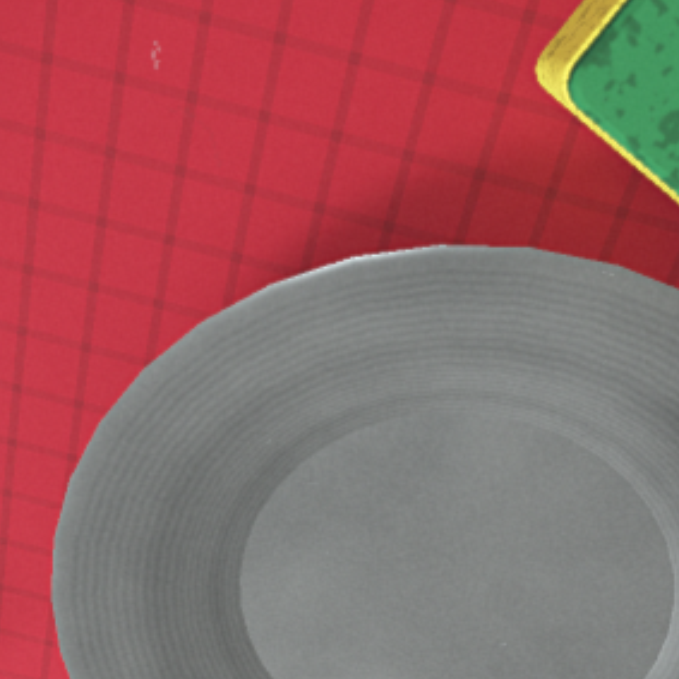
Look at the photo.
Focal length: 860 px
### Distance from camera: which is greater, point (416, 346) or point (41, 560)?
point (41, 560)

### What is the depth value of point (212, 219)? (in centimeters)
14.5 cm

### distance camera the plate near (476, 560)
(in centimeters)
15.9 cm

